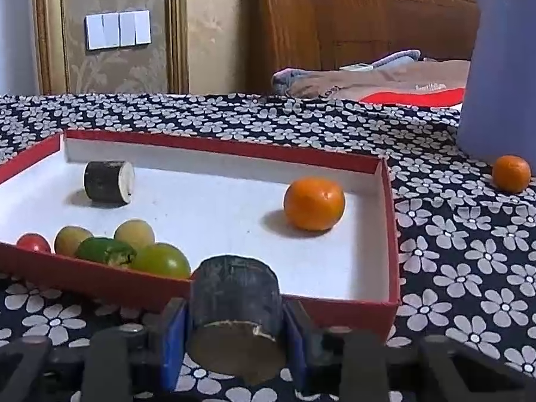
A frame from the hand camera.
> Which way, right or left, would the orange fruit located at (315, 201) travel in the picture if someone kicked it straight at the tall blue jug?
Right
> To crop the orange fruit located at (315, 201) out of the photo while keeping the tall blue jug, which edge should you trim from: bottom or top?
Bottom
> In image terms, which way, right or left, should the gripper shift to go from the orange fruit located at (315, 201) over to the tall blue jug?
Right
